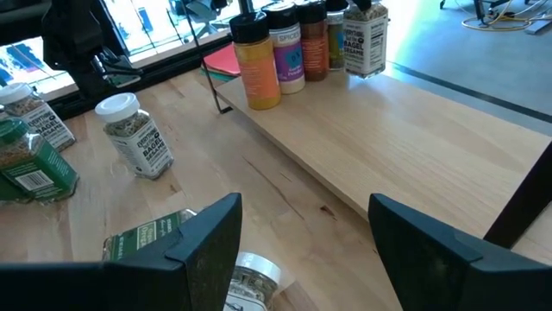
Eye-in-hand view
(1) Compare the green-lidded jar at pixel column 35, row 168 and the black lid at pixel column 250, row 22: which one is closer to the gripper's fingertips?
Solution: black lid
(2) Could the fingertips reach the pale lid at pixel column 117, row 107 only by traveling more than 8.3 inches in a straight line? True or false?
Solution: true
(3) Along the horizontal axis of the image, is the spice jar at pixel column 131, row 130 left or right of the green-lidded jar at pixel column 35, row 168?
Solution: right
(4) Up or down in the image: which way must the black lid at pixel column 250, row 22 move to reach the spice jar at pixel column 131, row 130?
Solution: down
